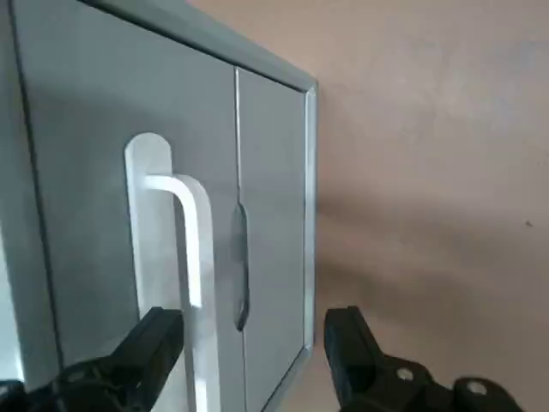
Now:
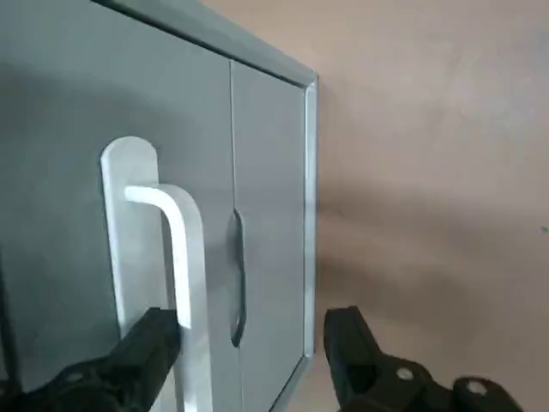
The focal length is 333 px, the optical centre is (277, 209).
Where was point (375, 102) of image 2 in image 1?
[370, 106]
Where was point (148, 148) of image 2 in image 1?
[163, 143]
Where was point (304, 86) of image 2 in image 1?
[304, 91]
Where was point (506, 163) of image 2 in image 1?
[494, 163]
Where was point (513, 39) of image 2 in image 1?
[497, 48]
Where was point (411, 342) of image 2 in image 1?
[406, 334]
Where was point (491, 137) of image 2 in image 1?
[479, 139]
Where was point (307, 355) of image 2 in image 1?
[307, 347]
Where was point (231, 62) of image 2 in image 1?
[236, 69]
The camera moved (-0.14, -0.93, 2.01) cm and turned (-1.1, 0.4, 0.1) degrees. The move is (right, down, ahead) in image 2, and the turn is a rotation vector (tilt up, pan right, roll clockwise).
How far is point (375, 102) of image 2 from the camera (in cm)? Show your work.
In image 1: (370, 106)
Lens distortion: small
Without the rotation = (370, 106) rotated by (1.1, -0.4, -0.1) degrees = (368, 99)
Parallax in x = 368 - 375 = -7 px, too small to triangulate
Depth ≈ 33.9 cm
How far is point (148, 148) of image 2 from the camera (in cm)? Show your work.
In image 1: (163, 143)
Lens distortion: small
Without the rotation = (163, 143) rotated by (1.1, -0.4, -0.1) degrees = (160, 136)
Parallax in x = 160 - 148 = 12 px
Pixels from centre = 160 - 277 = -117 px
Depth = (focal length * move right - pixels from centre * move ahead) / parallax = (333 * (-0.14) - (-117) * 2.01) / 12 = (-46.62 - (-235.17)) / 12 = 188.55 / 12 = 15.7 cm
